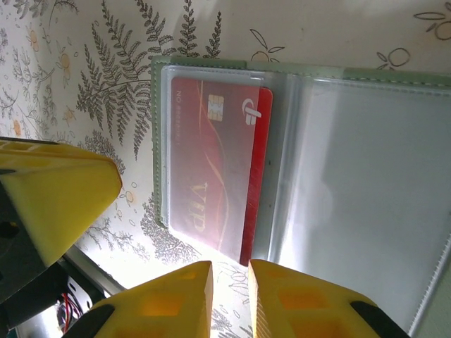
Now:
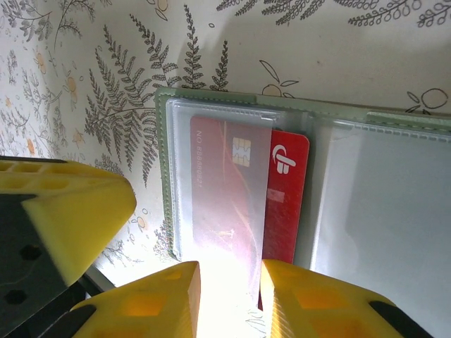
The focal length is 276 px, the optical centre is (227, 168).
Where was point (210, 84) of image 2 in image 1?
[203, 53]
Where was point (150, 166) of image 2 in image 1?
[141, 138]
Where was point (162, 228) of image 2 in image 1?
[150, 200]
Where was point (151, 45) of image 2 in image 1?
[149, 18]
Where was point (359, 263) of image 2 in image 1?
[334, 211]
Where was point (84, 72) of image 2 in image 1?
[79, 48]
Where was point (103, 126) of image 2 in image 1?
[96, 101]
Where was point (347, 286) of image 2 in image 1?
on the gripper
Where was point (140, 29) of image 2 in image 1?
[138, 3]
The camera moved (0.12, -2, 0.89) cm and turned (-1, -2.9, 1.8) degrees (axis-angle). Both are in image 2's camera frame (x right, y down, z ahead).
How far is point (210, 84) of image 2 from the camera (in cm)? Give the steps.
Same point in image 1: (203, 53)
Lens distortion: small
Without the rotation = (203, 53) rotated by (1, 2.9, -1.8) degrees = (213, 48)
Parallax in y = 48 − 84 = -36 px
Pixels from centre = 48 − 168 = -120 px
Depth = (focal length × move down − pixels from centre × move ahead) ÷ parallax = (276 × (-2) − (-120) × 0.89) ÷ (-36) = (-552 − (-106.8)) ÷ (-36) = -445.2 ÷ (-36) = 12.4 cm
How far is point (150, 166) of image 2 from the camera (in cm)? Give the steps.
Same point in image 1: (141, 138)
Lens distortion: small
Without the rotation = (141, 138) rotated by (1, 2.9, -1.8) degrees = (155, 136)
Parallax in y = 136 − 166 = -30 px
Pixels from centre = 136 − 168 = -32 px
Depth = (focal length × move down − pixels from centre × move ahead) ÷ parallax = (276 × (-2) − (-32) × 0.89) ÷ (-30) = (-552 − (-28.48)) ÷ (-30) = -523.52 ÷ (-30) = 17.5 cm
